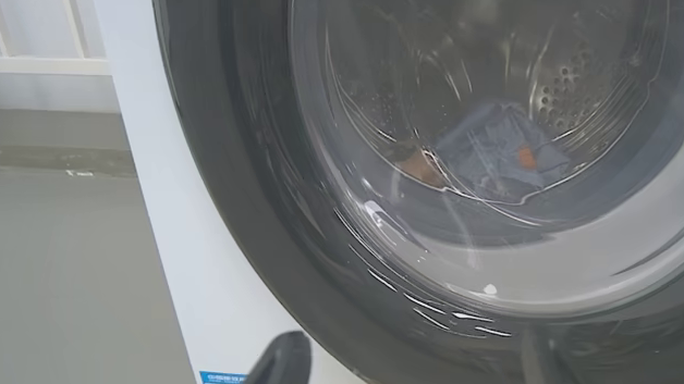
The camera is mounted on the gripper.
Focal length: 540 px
Input: Can you tell how far the spot at pixel (300, 178) is from the camera in meters?
Output: 0.401 m
Input: Can you tell how far the spot at pixel (242, 99) is from the camera in meters?
Output: 0.391 m
Input: Can you tell how far the spot at pixel (220, 366) is from the camera in meters?
Output: 0.545 m
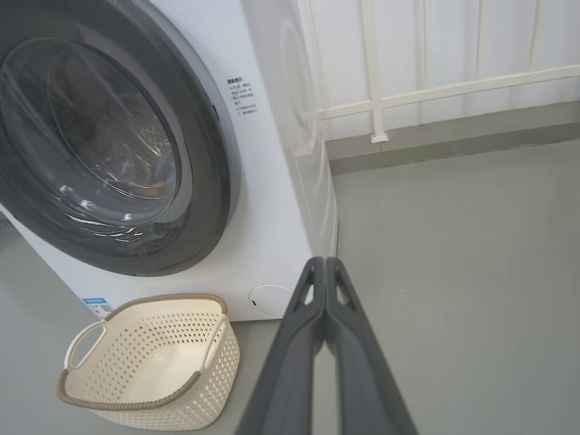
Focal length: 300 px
Input: Can you tell how far the spot at pixel (437, 292) is from the camera in meters?
Output: 0.580 m
Input: Can you tell how far the spot at pixel (506, 135) is from the camera in meters?
Output: 0.952 m
Input: Can you tell how far the spot at pixel (75, 204) is from the camera in meters?
Output: 0.544 m
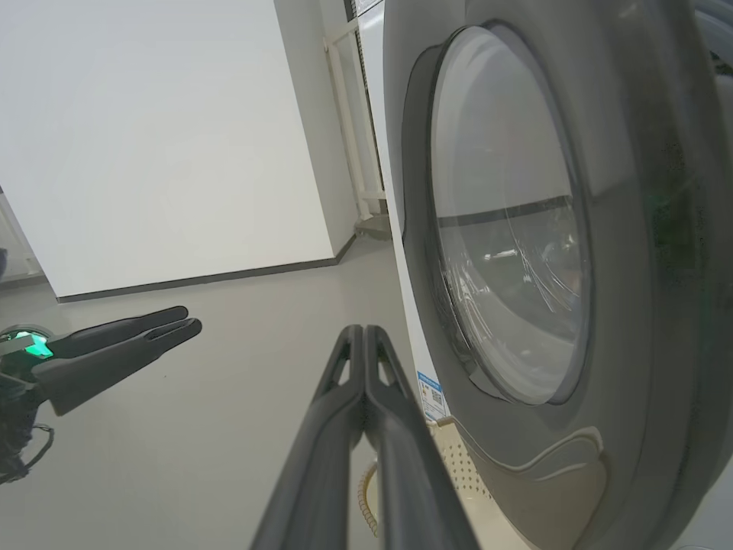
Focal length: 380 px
Input: Can you tell how far the spot at pixel (215, 441) is from the camera in meters?
Output: 0.802 m
Input: Can you tell how far the spot at pixel (179, 467) is from the camera in meters?
Output: 0.746 m
Input: Can you tell how far the spot at pixel (262, 54) is from the camera in meters?
Output: 1.344 m
